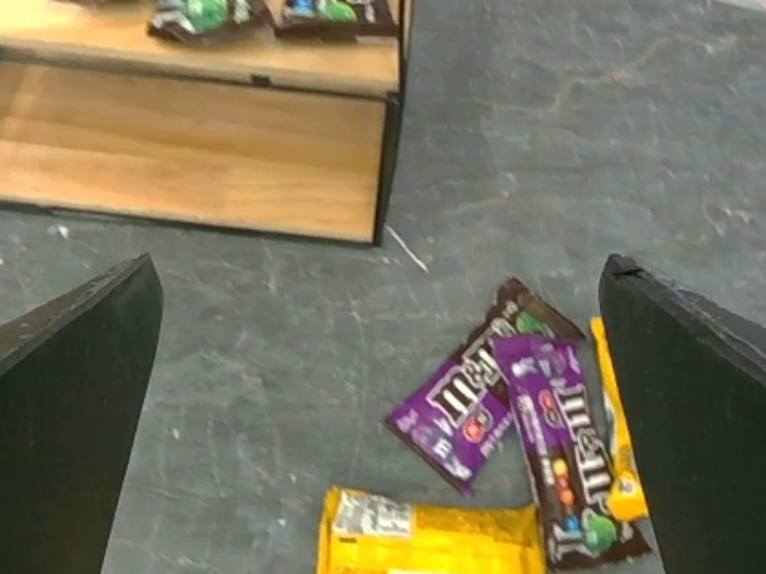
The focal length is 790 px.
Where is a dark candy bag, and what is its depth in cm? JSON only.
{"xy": [586, 536], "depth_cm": 43.0}
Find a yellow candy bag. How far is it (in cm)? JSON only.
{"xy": [420, 560], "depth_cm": 41.1}
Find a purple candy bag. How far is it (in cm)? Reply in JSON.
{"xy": [451, 420], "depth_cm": 45.7}
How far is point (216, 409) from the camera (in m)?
0.465
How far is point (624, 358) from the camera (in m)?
0.136
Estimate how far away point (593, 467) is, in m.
0.446
